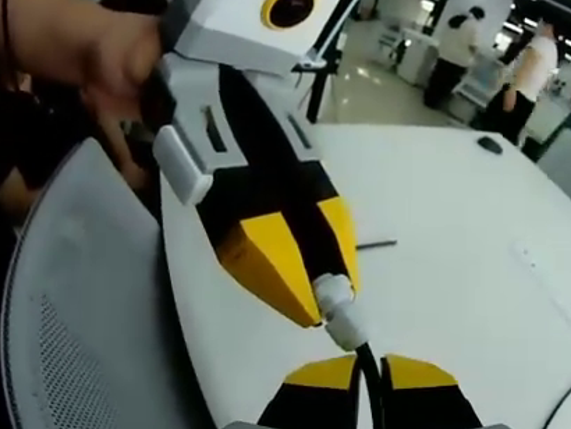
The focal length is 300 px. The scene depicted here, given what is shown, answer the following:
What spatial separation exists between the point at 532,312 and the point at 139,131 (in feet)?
3.829

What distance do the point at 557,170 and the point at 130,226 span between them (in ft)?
4.206

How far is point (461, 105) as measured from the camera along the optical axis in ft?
8.914

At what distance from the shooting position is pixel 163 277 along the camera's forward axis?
348 mm

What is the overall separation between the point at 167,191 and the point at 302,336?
29.6cm

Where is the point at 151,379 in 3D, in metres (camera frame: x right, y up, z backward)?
(-0.144, -0.157, -0.237)

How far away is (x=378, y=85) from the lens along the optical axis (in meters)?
3.284

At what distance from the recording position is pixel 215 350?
0.284 metres

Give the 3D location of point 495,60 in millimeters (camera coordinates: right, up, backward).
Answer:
(1912, 1537, -2019)

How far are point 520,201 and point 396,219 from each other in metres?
0.442

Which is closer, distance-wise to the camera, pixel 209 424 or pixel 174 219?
pixel 209 424

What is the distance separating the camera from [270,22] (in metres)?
0.123

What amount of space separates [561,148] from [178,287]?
127.4cm

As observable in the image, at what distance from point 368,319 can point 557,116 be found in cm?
540.9

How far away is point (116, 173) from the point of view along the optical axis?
1.054 feet

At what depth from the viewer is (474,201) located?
21.45 inches

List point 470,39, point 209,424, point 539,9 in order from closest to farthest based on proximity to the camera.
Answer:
point 209,424 → point 470,39 → point 539,9

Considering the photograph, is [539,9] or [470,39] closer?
[470,39]

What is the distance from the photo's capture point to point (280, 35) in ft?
0.442

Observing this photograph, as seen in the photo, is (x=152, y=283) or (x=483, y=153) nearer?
(x=152, y=283)

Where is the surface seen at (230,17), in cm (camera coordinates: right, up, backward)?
(-3.0, 8.5, -10.9)

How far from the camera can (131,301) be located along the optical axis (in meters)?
0.277

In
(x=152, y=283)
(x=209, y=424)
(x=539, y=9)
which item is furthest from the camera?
(x=539, y=9)
